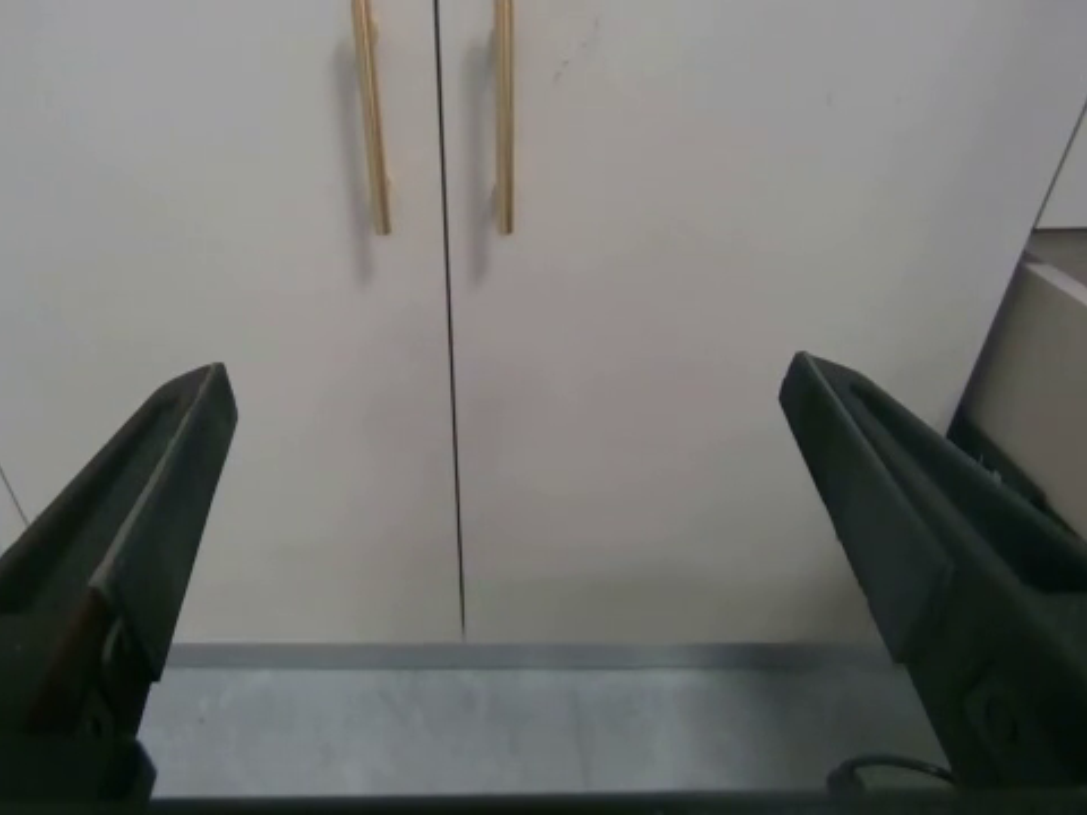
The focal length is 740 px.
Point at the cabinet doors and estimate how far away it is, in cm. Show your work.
Location: (460, 295)
Opposite edges: (454, 321), (990, 321)
Apparent size = 990 - 454 = 536 px
Physical size ~ 39.2 cm
Depth = focal length * physical size / apparent size = 740 * 39.2 / 536 = 54.1 cm
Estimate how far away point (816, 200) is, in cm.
47.7
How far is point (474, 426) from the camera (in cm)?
58.7
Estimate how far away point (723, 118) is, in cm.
44.7
